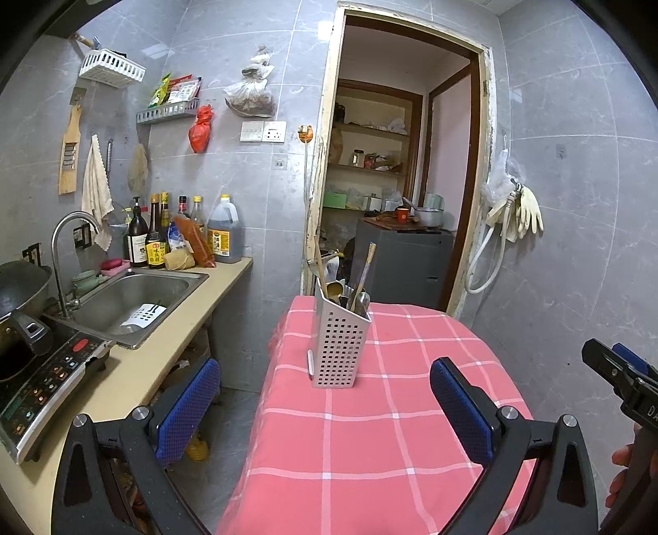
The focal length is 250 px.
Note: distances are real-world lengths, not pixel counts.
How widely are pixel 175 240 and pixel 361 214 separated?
1.69m

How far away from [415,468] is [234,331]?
3.313 feet

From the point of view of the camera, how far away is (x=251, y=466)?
240 millimetres

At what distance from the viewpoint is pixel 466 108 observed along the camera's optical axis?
3.630ft

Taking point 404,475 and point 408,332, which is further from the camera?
point 408,332

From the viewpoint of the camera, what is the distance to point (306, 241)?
96.1 centimetres

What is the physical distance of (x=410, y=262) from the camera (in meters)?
1.39

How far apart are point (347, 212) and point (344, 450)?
6.772 ft

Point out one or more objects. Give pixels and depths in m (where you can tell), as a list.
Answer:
- white perforated utensil holder (339, 343): 0.365 m
- counter (135, 371): 0.329 m
- open doorway (394, 185): 2.079 m
- induction cooker (45, 379)
- steel sink (131, 300): 0.691 m
- pink checked tablecloth (370, 432): 0.308 m

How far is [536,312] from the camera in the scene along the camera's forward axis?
2.226 ft

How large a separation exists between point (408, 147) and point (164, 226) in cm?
200.7

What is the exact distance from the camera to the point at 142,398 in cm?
28.3

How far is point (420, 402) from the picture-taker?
0.37 meters

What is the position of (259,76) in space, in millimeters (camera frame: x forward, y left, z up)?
(648, 233, 746)

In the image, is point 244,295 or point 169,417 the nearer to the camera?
point 169,417

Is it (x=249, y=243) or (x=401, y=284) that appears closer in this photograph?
(x=249, y=243)

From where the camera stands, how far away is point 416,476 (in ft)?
0.75

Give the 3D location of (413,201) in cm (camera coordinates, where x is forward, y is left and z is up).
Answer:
(202.5, -77.1, 73.7)
